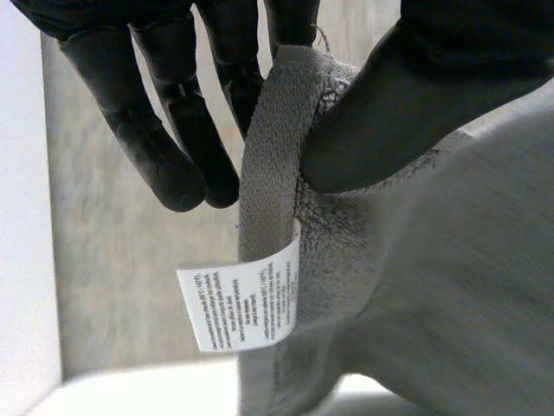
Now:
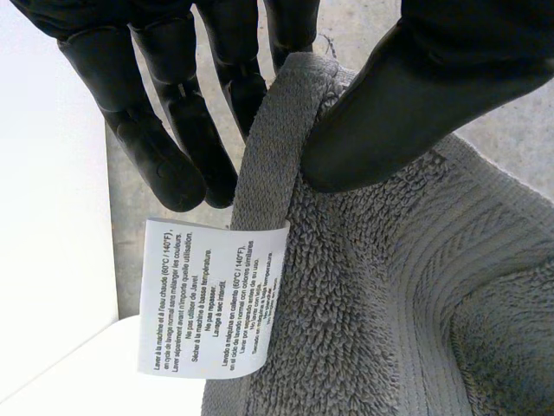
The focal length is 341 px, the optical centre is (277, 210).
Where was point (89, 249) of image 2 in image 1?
[27, 312]
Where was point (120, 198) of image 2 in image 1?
[66, 250]
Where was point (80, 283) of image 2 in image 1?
[14, 354]
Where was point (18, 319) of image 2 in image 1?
out of view
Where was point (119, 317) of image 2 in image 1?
[65, 377]
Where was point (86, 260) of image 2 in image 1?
[23, 326]
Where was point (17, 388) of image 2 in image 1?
out of view
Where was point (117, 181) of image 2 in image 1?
[62, 232]
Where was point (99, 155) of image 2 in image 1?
[41, 207]
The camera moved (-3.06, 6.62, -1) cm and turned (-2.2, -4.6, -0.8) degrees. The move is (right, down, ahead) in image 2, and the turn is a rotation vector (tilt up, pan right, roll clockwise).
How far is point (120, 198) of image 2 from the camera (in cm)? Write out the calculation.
Same point in image 1: (66, 250)
Lens distortion: small
Corrected for the turn = (66, 250) rotated by (2.2, 4.6, 0.8) degrees = (102, 233)
Disparity in y = 233 - 198 = 35 px
Pixels from centre = 233 - 210 = 23 px
Depth = (focal length * move down - pixels from centre * move ahead) / disparity = (341 * 6.62 - 23 * (-1)) / 35 = (2257.42 - (-23)) / 35 = 2280.42 / 35 = 65.2 cm
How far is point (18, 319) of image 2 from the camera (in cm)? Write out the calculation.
Same point in image 1: out of view, so can't triangulate
Depth by eye ≈ 38.9 cm
